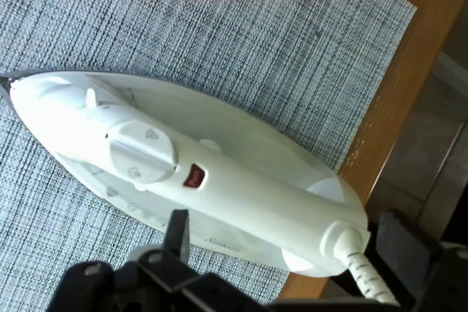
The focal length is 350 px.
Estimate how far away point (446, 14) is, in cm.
33.5
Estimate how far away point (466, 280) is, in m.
0.095
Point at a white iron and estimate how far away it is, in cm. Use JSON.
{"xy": [165, 150], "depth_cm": 16.6}
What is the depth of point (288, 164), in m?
0.264
